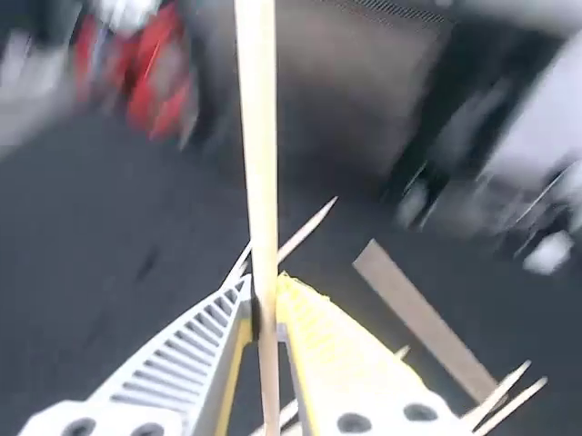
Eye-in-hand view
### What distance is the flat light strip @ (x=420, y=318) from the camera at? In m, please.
It's 0.429 meters away.

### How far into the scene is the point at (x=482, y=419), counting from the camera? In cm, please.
Roughly 36.4 centimeters.

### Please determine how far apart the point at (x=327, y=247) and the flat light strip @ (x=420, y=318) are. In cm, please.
Close to 12.4 centimeters.

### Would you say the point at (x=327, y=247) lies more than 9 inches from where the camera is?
Yes.

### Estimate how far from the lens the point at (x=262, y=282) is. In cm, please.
Somewhere near 11.8 centimeters.

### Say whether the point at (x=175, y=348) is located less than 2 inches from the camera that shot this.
No.

